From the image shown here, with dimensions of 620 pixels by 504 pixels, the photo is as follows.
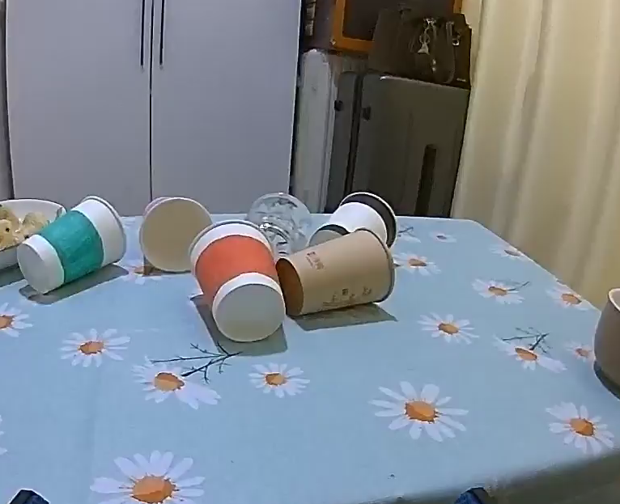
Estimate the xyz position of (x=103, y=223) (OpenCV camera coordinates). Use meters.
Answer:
(-0.194, -0.032, 0.448)

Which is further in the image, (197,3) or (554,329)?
(197,3)

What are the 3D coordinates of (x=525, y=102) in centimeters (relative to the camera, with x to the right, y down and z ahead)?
(58.3, -42.7, 123.3)

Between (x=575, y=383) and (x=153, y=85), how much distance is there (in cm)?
156.2

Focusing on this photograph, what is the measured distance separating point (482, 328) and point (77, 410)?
0.353 m

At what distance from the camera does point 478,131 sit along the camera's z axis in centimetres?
135.4

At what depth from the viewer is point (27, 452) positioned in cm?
23.7

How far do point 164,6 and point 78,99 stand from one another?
1.397 feet

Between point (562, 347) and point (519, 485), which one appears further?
point (562, 347)

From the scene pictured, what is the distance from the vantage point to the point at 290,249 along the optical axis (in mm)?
462

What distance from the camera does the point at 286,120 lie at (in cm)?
174.9

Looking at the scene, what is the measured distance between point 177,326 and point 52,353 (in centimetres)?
10.4

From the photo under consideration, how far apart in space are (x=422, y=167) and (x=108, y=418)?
125.1cm

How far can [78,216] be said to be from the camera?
1.437 feet

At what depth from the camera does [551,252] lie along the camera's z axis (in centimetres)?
124.3

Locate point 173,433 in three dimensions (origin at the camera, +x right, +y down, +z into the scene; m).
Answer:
(-0.080, 0.106, 0.273)

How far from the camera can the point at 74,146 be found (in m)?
1.560

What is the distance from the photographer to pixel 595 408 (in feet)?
1.134

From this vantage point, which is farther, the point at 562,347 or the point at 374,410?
the point at 562,347

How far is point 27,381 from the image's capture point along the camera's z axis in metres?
0.298

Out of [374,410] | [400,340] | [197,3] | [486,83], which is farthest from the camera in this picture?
[197,3]

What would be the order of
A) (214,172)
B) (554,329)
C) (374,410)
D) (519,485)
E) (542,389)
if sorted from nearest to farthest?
(519,485) → (374,410) → (542,389) → (554,329) → (214,172)

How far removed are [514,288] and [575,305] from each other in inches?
3.19
